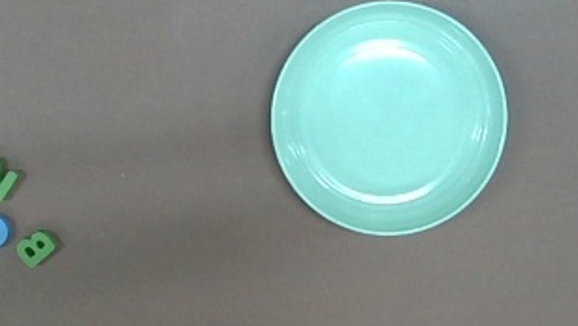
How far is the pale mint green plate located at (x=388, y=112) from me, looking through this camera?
About 24.8 in.
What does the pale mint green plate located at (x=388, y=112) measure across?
Around 7.7 in across.
